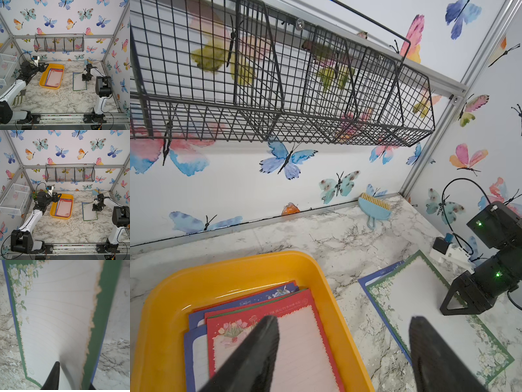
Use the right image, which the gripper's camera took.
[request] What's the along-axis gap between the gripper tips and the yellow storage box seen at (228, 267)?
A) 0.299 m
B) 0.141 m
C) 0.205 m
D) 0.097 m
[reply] C
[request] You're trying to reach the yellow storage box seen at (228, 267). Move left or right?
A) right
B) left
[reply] B
